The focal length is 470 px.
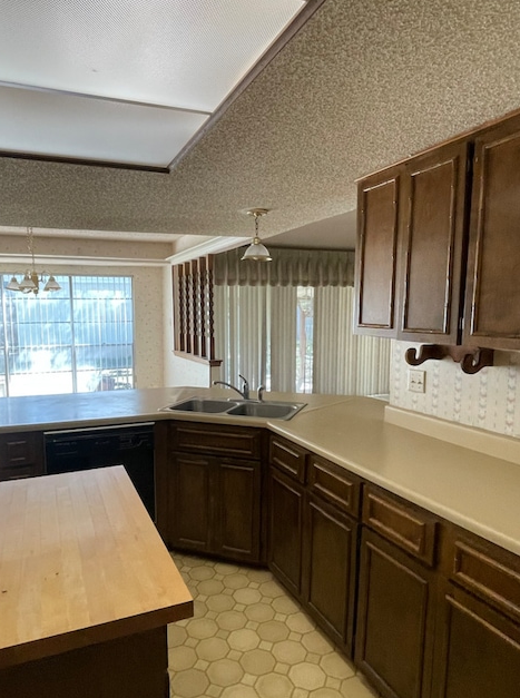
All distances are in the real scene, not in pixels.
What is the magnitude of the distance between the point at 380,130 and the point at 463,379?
1.14 metres

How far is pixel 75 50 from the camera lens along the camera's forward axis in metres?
1.28

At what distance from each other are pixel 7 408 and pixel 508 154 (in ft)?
9.77

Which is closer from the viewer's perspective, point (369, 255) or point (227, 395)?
point (369, 255)

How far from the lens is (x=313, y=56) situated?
1246mm

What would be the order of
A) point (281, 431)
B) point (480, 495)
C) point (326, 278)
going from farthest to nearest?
point (326, 278) > point (281, 431) > point (480, 495)

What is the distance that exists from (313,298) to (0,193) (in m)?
4.12

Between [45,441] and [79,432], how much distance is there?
0.62 feet

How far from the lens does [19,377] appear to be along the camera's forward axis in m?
6.53

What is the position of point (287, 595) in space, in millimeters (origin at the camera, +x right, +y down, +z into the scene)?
(148, 1333, 2519)

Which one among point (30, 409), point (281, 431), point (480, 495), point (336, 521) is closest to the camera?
point (480, 495)

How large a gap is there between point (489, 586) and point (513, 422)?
788mm

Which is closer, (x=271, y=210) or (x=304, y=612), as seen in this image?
(x=304, y=612)

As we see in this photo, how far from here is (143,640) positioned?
1104mm

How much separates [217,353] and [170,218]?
2.46 metres

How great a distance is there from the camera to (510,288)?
165 cm

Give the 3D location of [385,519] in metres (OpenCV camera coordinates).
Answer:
(0.47, 0.64, 1.76)

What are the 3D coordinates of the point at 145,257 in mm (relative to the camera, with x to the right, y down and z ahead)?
(-1527, -1200, 6263)

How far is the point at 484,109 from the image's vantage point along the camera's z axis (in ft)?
5.20

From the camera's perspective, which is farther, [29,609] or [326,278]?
[326,278]

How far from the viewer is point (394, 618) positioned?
1729 millimetres

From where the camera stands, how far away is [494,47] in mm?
1223

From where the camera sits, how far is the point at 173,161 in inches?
83.4
